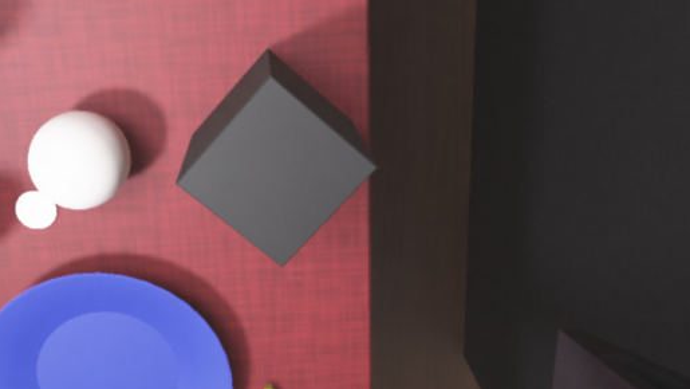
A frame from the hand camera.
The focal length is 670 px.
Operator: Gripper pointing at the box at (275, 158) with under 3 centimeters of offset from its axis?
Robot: yep
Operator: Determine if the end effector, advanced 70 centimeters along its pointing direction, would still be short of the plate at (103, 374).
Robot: nope
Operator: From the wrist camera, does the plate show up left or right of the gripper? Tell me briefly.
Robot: Looks like left.
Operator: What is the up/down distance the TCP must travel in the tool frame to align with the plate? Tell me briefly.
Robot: Should be 19.5 centimeters down.
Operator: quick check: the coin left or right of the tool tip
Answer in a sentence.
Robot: That's left.
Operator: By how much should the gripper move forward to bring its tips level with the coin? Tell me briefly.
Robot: About 29.6 centimeters, forward only.
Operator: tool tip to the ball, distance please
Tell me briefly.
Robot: 26.6 centimeters from the fingertips.
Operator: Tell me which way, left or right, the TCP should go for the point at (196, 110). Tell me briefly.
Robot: Easy: left.
